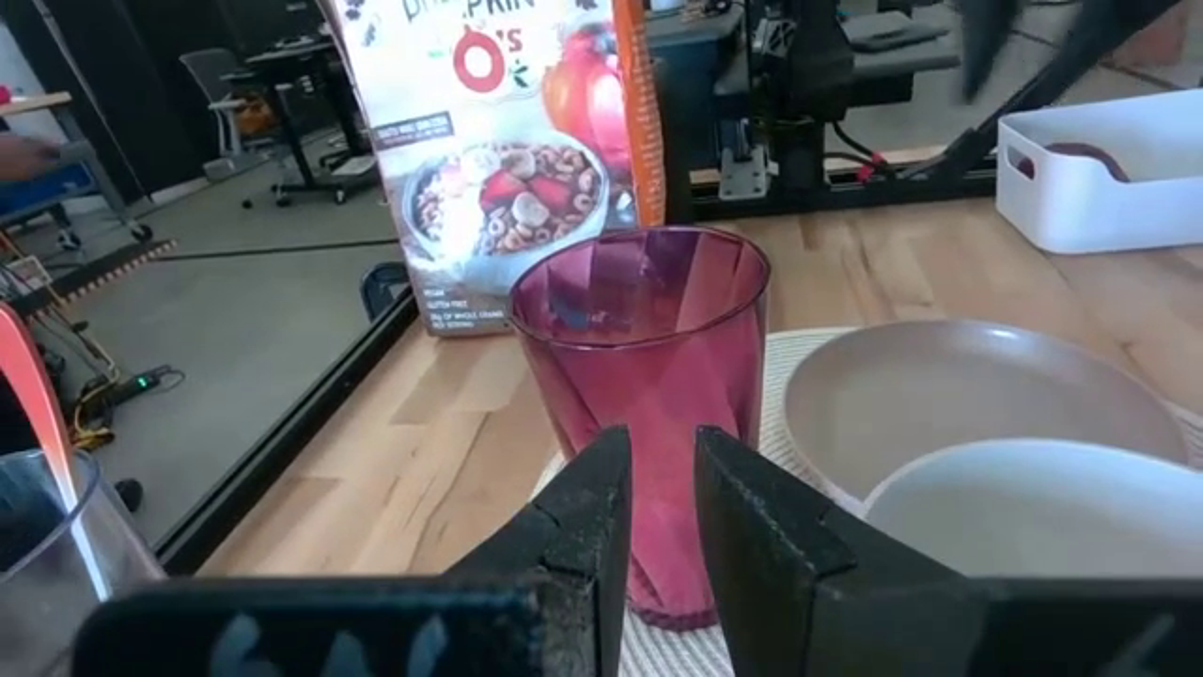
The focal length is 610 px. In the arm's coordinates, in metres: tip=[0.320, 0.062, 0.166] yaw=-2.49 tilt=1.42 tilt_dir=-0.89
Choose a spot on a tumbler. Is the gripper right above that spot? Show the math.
Tumbler: pixel (647, 358)
Spot straight below the gripper: below the picture
Error right in the picture ≈ -0.002 m
Error up in the picture ≈ 0.065 m
Picture right, in the arm's axes = (cos(yaw), sin(yaw)) = (cos(-2.49), sin(-2.49)) = (-0.795, -0.606)
Picture up, in the arm's axes = (-sin(yaw), cos(yaw)) = (0.606, -0.795)
Move = error right × picture right + error up × picture up = -0.002 × (-0.795, -0.606) + 0.065 × (0.606, -0.795) = (0.041, -0.050) m
Goal = tip + move = (0.320, 0.062) + (0.041, -0.050) = (0.361, 0.012) m
Distance to move = √(0.041² + (-0.050)²) = 0.065 m
Lined up (within 0.02 m)? 0.065 ≥ 0.02, so no
